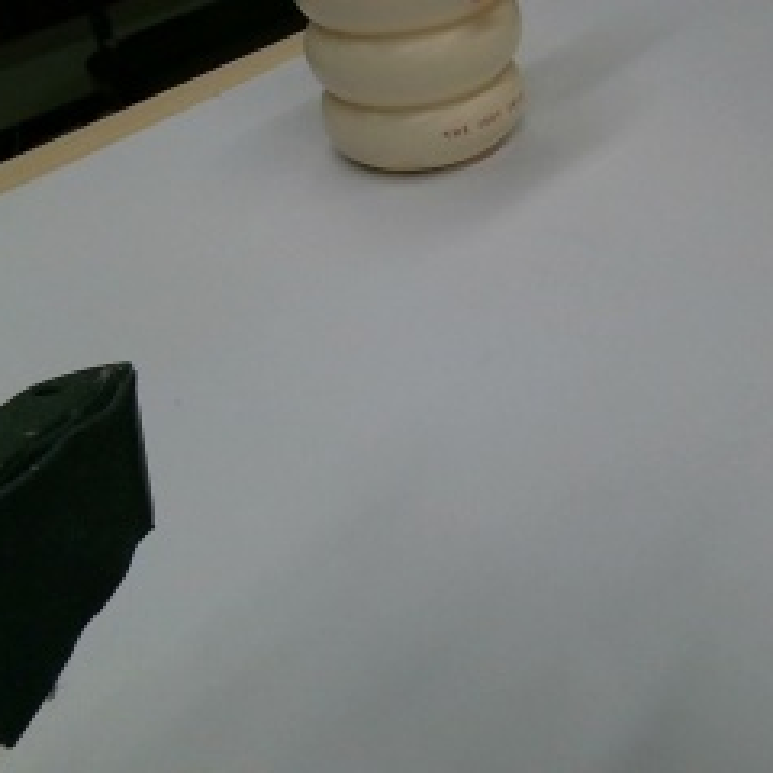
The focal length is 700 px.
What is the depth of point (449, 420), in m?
0.226
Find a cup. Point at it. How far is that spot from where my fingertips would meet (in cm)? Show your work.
Where the fingertips would meet: pixel (503, 399), depth ~ 11.2 cm
Cup: pixel (410, 88), depth ~ 30.3 cm
Forward = object depth - fingertip depth = 30.3 - 11.2 = 19.1 cm
Right of the fingertips ~ -2.3 cm
Down from the fingertips ~ -13.2 cm
Straight-line distance = sqrt(forward**2 + right**2 + down**2) = sqrt(19.1**2 + (-2.3)**2 + (-13.2)**2) = 23.3 cm
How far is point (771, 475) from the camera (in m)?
0.198
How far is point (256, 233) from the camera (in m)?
0.319
